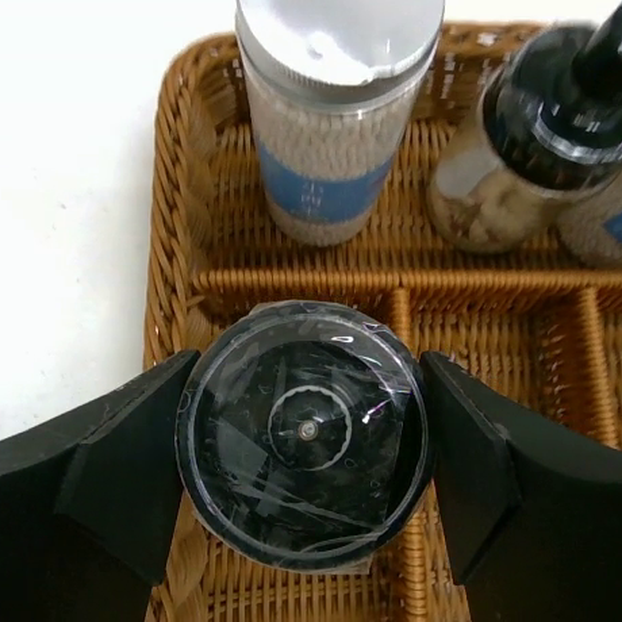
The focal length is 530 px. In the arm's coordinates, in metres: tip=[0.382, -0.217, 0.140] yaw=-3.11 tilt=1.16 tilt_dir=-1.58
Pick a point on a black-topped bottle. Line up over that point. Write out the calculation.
Black-topped bottle: pixel (563, 115)
Going straight down, the gripper lands at: (310, 363)
Gap right in the picture ≈ 0.087 m
Gap up in the picture ≈ 0.086 m
Picture right, in the arm's axes = (cos(yaw), sin(yaw)) = (cos(-3.11), sin(-3.11)) = (-1.000, -0.032)
Picture up, in the arm's axes = (-sin(yaw), cos(yaw)) = (0.032, -1.000)
Move = gap right × picture right + gap up × picture up = 0.087 × (-1.000, -0.032) + 0.086 × (0.032, -1.000) = (-0.084, -0.089) m
Target = tip + move = (0.382, -0.217) + (-0.084, -0.089) = (0.298, -0.306) m
Length of the move = √((-0.084)² + (-0.089)²) = 0.122 m
Lined up already (within 0.02 m)? 0.122 ≥ 0.02, so no
